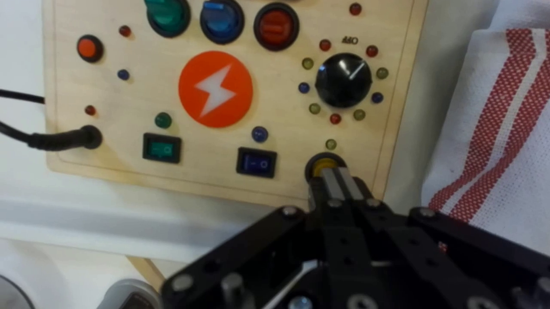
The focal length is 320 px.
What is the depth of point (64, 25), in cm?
16.7
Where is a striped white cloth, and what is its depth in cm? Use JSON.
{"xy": [487, 176], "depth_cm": 14.8}
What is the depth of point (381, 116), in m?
0.160
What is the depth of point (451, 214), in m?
0.153
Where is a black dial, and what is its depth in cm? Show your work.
Location: (344, 76)
Opposite edges: (334, 106), (353, 53)
Span in the image = √((353 - 334)² + (106 - 53)²) = 56 px
Actual span ≈ 2.6 cm
Distance = focal length × actual span / span in the image = 320 × 2.6 / 56 = 14.9 cm
